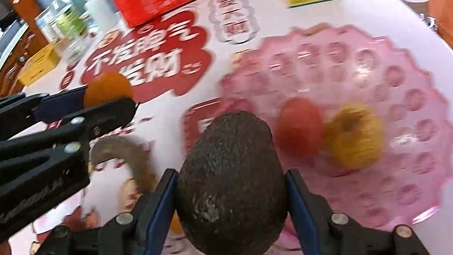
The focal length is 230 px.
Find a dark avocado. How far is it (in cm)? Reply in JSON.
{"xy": [231, 195], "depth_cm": 9.0}
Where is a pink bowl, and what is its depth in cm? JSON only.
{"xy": [332, 66], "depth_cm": 29.2}
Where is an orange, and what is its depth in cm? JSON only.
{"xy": [107, 87], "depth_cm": 13.6}
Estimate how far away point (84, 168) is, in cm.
7.7
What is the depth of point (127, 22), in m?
0.509
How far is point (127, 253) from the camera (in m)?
0.061
